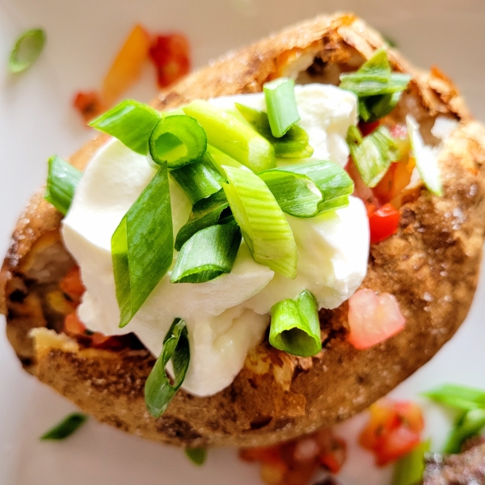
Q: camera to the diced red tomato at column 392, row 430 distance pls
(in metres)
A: Around 0.203 metres.
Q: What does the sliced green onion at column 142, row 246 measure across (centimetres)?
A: My estimate is 1.1 centimetres.
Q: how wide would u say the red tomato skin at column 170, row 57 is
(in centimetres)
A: I'd say 1.1 centimetres.
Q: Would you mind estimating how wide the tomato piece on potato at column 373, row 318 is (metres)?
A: 0.013 metres, roughly.
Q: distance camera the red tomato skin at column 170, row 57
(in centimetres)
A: The depth is 22.8 centimetres.
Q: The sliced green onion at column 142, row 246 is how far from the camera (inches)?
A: Approximately 5.7 inches.
